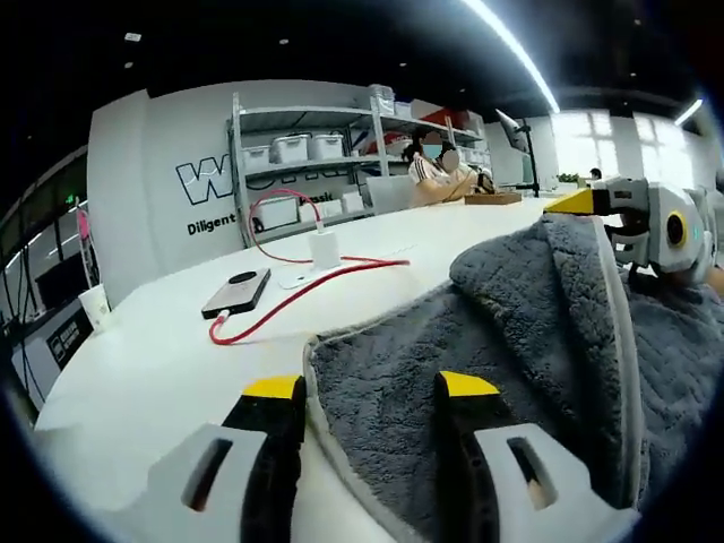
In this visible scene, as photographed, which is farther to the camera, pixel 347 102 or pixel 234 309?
pixel 347 102

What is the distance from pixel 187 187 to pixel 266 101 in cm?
131.9

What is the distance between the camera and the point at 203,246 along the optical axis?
2.010 meters

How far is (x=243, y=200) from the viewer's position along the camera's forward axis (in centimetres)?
166.4

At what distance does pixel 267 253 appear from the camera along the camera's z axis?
59.4 centimetres

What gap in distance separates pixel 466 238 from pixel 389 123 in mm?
2861

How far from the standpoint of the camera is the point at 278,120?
189.4 centimetres

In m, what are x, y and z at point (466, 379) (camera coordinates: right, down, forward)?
(0.045, 0.049, 0.093)

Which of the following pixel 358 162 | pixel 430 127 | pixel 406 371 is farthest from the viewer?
pixel 430 127

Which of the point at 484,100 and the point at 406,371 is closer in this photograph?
the point at 406,371

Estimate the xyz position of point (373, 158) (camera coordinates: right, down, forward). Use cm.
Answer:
(7.8, -115.2, 227.8)

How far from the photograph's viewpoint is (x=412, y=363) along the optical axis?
5.06 inches

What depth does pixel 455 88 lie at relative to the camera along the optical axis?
2996 millimetres

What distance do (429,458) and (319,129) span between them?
3.073 meters

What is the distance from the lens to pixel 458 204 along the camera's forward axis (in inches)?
48.28

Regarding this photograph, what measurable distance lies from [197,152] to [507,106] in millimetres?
5592

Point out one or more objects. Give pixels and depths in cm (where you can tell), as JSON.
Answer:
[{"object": "grey towel", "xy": [532, 339], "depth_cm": 10.5}, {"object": "white counter", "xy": [158, 362]}, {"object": "red cable", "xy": [310, 287]}, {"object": "dark phone", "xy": [235, 292], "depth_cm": 30.7}, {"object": "white charger", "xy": [326, 249], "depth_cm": 37.0}]

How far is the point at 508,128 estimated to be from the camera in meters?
1.456
